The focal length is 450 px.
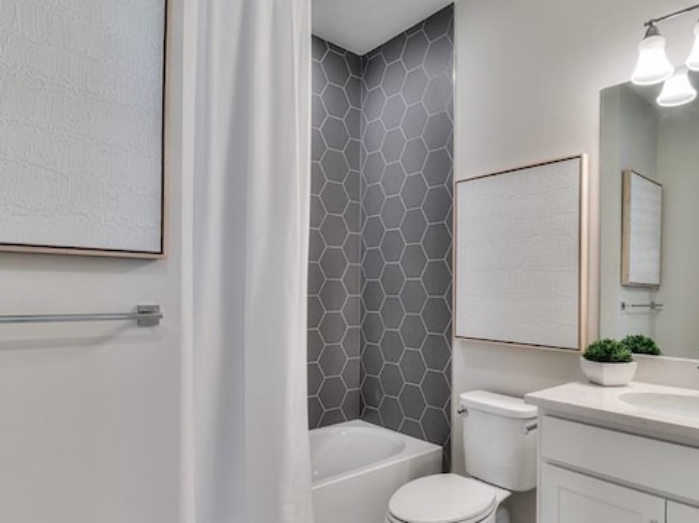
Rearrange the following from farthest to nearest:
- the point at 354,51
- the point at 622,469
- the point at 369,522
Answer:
1. the point at 354,51
2. the point at 369,522
3. the point at 622,469

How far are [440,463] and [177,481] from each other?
1.42m

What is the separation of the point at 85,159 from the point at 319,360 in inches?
68.1

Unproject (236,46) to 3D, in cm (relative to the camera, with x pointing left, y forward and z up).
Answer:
(38, 165, 74)

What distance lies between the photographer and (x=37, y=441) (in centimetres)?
118

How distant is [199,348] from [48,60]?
2.89 ft

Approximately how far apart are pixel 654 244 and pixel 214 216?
63.0 inches

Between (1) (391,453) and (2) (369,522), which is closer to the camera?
(2) (369,522)

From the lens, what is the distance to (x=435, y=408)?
2.38 meters

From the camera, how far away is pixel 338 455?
253 cm

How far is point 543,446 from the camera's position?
1.40 meters

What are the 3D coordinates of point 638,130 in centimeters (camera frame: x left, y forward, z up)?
(-111, 173, 50)

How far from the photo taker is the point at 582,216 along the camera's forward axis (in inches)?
71.5

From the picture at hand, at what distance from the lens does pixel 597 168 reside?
182 cm

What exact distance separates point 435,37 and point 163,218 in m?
1.89

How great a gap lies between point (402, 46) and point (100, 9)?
1.81m

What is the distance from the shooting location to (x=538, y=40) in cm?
208

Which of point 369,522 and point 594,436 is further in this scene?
point 369,522

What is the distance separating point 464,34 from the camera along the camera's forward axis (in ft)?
7.87

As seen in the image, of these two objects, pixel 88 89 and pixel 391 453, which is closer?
pixel 88 89

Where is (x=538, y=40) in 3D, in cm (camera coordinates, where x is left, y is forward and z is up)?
(-86, 208, 99)

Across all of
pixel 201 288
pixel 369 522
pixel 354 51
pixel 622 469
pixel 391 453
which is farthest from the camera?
pixel 354 51

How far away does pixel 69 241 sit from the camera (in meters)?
1.24
